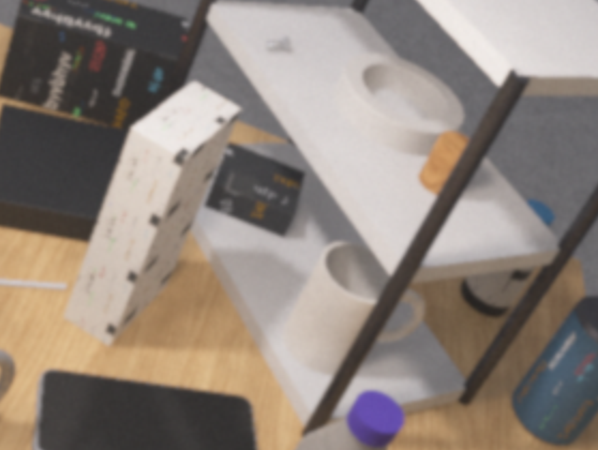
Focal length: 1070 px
3D distance between the spot at pixel (279, 339) and the spot at pixel (11, 204) (centimeters)	23.8
depth at the spot at pixel (11, 204) (centimeters)	85.8
the spot at pixel (279, 339) z distance from camera (centimeters)	87.3
the spot at pixel (348, 185) z distance from camera (centimeters)	77.4
the spot at pixel (48, 189) range from camera (centimeters)	88.3
the spot at pixel (337, 433) depth estimate (centimeters)	61.9
camera depth of the spot at pixel (13, 71) (centimeters)	97.9
the spot at pixel (545, 303) distance to camera (centimeters)	107.4
